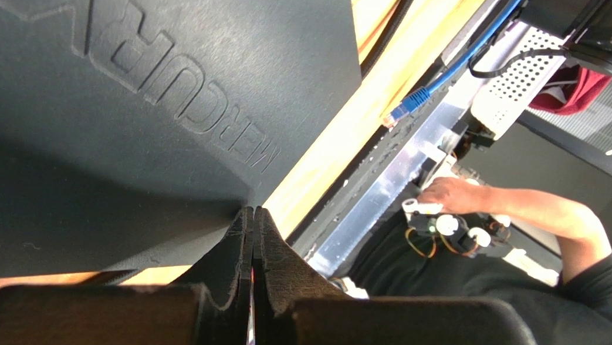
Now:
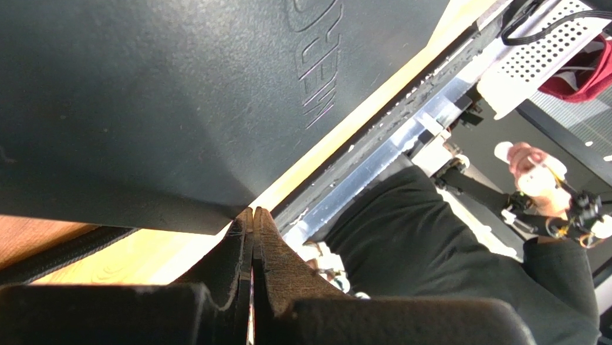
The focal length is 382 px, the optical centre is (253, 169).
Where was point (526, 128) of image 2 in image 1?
[542, 144]
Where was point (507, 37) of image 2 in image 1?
[473, 69]
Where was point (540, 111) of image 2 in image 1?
[551, 125]
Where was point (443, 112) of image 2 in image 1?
[443, 138]
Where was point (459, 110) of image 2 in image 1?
[457, 135]
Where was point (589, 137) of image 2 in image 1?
[608, 146]
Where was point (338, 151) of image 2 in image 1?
[333, 187]
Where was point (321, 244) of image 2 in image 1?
[346, 279]
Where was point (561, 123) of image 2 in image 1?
[575, 135]
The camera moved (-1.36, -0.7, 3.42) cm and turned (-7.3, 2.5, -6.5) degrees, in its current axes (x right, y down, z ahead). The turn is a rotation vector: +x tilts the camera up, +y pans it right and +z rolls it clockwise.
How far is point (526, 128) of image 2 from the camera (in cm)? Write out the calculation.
Match in image 1: (542, 144)
Lens distortion: small
Corrected for the turn = (542, 144) rotated by (7.3, -2.5, 6.5) degrees = (523, 128)
Shift in x = 523 - 526 = -3 px, too small to triangulate
Estimated depth ≈ 367.5 cm
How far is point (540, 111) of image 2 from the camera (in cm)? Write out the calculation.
Match in image 1: (551, 125)
Lens distortion: small
Corrected for the turn = (551, 125) rotated by (7.3, -2.5, 6.5) degrees = (536, 110)
Shift in x = 536 - 540 = -4 px, too small to triangulate
Estimated depth ≈ 358.9 cm
